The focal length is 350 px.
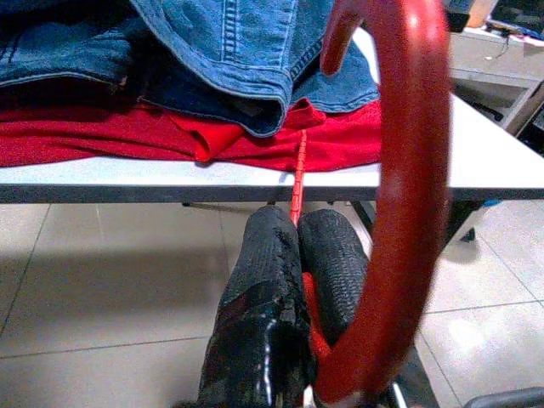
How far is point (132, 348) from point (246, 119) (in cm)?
77.1

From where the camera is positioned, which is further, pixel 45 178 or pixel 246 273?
pixel 45 178

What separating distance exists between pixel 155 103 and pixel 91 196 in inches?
3.43

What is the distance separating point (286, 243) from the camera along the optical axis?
0.07 m

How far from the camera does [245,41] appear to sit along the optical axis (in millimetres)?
254

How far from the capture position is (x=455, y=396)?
0.87 metres

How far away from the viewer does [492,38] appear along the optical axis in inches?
39.33

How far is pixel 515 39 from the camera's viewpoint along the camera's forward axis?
101.8 centimetres

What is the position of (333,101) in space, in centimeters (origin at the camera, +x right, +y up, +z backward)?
(5.8, 9.4, -31.7)

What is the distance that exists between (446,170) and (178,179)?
0.620 feet

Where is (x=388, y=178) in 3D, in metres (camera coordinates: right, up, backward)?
(0.016, 0.003, -0.046)

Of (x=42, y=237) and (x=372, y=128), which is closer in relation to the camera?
(x=372, y=128)

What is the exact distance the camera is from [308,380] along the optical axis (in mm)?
58

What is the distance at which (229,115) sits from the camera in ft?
0.82

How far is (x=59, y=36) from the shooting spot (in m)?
0.22

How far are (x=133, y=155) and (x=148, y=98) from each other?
58 mm

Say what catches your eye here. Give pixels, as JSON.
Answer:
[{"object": "red hanger", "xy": [408, 170]}]

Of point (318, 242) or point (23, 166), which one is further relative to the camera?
point (23, 166)
